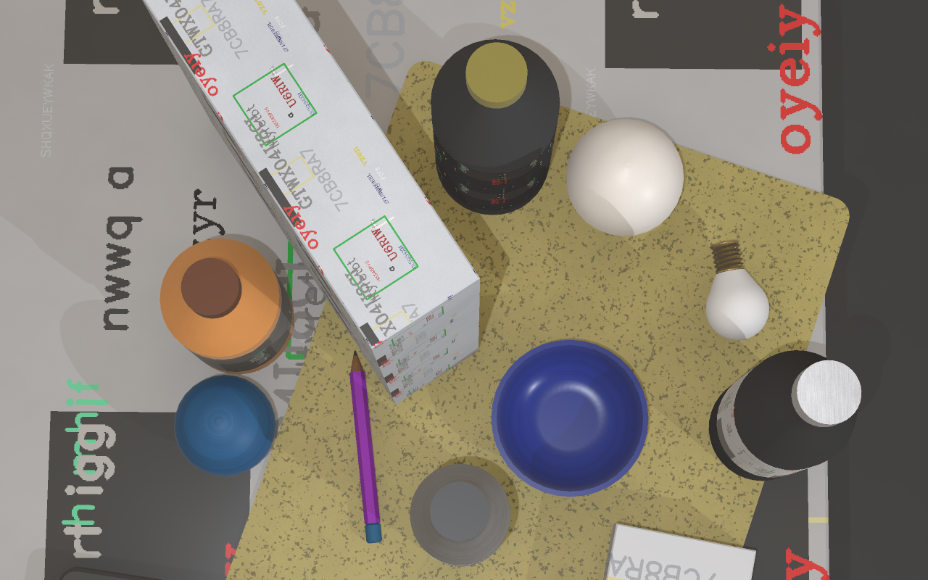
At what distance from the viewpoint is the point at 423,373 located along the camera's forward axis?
44.59 inches

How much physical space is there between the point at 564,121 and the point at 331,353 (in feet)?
0.632

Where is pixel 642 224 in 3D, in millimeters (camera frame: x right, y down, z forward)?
(100, -37, 1165)

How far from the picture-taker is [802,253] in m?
1.209

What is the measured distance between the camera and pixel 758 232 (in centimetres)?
121.1

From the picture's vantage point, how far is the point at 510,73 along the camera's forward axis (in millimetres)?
1011

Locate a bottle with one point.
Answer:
(494, 125)

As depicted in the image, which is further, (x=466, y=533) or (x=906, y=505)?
(x=906, y=505)

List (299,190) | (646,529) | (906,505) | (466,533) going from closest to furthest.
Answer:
(299,190)
(466,533)
(646,529)
(906,505)

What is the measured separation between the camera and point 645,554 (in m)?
1.157

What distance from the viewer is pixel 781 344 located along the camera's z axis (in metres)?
1.202

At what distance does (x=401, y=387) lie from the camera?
113.1 cm

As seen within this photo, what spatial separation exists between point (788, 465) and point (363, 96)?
347mm

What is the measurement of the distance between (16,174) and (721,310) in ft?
1.371

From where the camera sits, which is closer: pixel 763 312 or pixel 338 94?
pixel 338 94

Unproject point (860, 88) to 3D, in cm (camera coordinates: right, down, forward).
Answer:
(38.9, -19.8, 203.9)

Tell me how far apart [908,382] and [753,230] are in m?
0.838

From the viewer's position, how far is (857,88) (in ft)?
6.690
